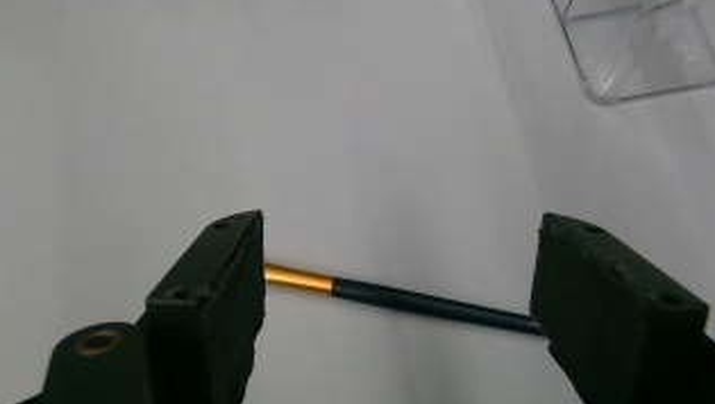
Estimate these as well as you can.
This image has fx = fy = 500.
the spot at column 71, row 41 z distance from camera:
8.9 in
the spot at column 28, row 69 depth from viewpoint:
8.7 in
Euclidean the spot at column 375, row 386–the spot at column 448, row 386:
1.0 in
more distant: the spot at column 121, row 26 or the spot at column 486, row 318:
the spot at column 121, row 26
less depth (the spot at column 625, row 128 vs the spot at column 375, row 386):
the spot at column 375, row 386
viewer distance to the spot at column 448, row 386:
6.6 in
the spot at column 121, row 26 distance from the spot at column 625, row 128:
8.9 in
